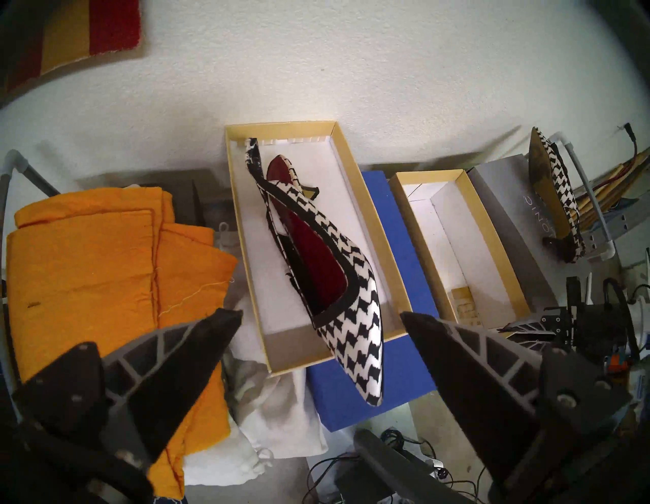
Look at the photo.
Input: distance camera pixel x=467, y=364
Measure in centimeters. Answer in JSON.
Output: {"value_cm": 6.9}
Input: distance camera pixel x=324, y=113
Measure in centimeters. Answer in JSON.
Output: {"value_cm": 30.9}
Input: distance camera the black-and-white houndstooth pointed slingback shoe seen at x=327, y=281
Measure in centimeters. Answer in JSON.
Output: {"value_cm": 20.8}
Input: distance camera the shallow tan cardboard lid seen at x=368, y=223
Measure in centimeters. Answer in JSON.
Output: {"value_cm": 29.6}
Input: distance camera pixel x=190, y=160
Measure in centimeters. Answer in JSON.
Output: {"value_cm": 32.2}
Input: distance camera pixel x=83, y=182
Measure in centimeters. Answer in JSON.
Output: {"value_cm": 28.1}
